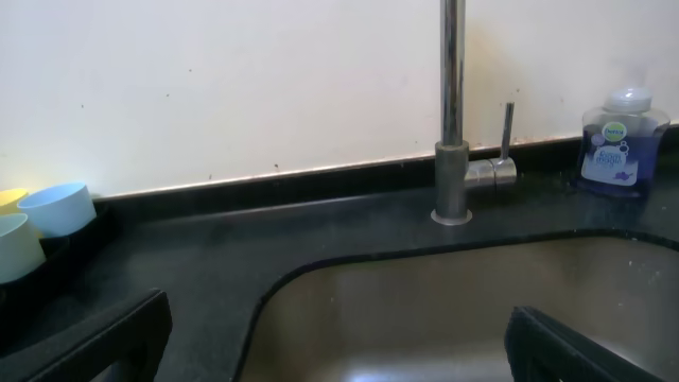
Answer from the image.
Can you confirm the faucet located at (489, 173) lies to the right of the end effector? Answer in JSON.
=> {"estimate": true}
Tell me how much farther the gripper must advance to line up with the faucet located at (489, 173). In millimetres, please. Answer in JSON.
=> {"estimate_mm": 292}
